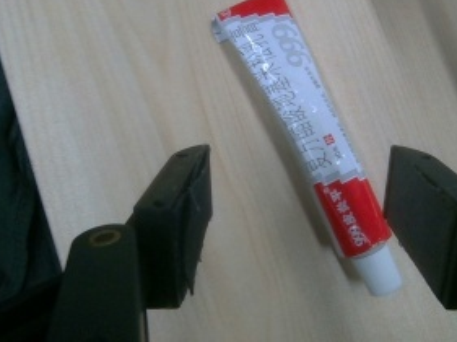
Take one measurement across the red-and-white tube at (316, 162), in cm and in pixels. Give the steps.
True size ≈ 12.7 cm
Edge pixels: (243, 2), (377, 295)
Size in pixels = √((377 - 243)² + (295 - 2)²) = 322 px
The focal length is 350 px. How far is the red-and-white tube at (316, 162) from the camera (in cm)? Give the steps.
Distance = focal length · true size / size in pixels = 350 · 12.7 / 322 = 13.8 cm
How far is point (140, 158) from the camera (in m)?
0.146
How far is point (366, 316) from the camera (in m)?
0.144
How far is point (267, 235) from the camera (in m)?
0.145
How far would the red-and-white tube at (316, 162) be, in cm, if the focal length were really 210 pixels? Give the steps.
Distance = focal length · true size / size in pixels = 210 · 12.7 / 322 = 8.3 cm
